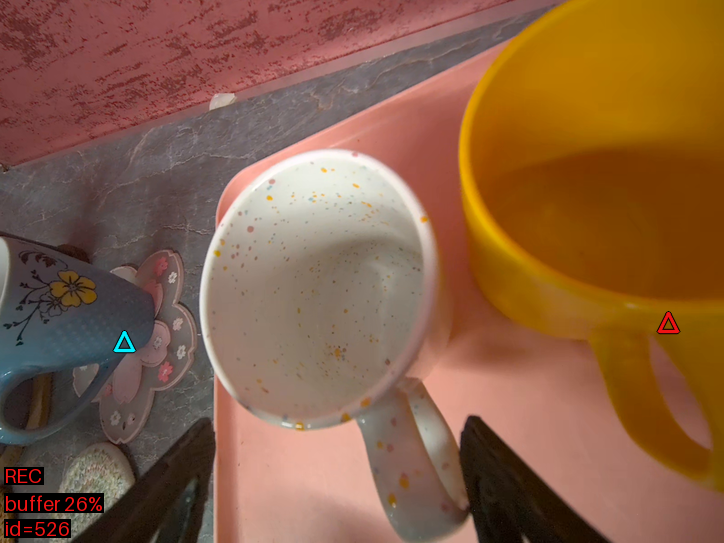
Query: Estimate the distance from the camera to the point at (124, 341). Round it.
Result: 23 centimetres.
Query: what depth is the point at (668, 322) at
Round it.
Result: 7 centimetres.
